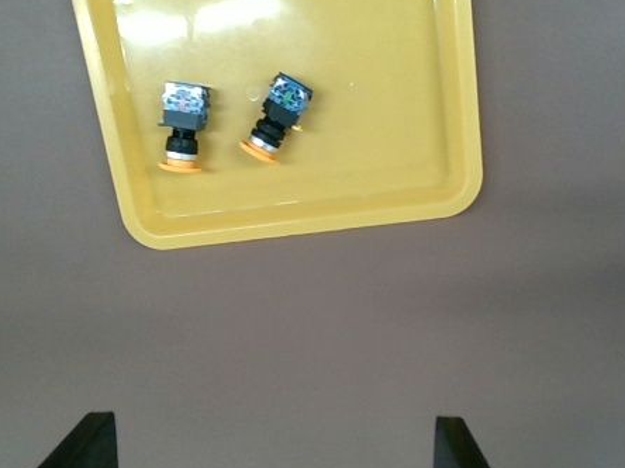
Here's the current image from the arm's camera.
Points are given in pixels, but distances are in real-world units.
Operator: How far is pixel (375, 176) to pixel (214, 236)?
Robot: 16.2 centimeters
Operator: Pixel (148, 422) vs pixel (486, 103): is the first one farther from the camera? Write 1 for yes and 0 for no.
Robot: 1
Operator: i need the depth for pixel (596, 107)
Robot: 47.6 centimeters
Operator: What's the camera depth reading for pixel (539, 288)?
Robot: 52.2 centimeters
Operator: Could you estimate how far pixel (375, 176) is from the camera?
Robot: 51.3 centimeters
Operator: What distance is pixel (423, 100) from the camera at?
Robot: 49.1 centimeters
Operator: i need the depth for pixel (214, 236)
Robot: 51.7 centimeters
